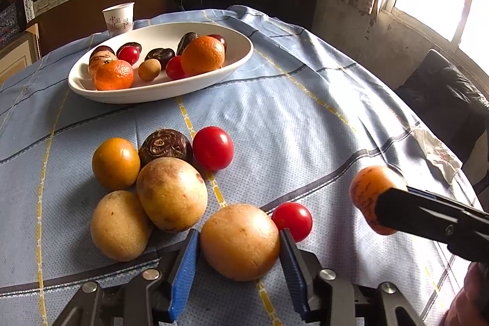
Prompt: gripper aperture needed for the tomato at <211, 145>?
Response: The breadth of the tomato at <211, 145> is about 2.8 cm.

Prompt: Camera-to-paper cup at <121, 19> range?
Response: The distance between the lens and the paper cup at <121, 19> is 29.3 cm.

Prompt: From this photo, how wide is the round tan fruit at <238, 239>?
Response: The true width of the round tan fruit at <238, 239> is 4.3 cm.

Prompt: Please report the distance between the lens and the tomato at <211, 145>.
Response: The distance between the camera and the tomato at <211, 145> comes out to 14.6 cm.

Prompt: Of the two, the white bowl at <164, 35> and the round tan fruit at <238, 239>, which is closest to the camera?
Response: Between the white bowl at <164, 35> and the round tan fruit at <238, 239>, the one that comes first in depth is the round tan fruit.

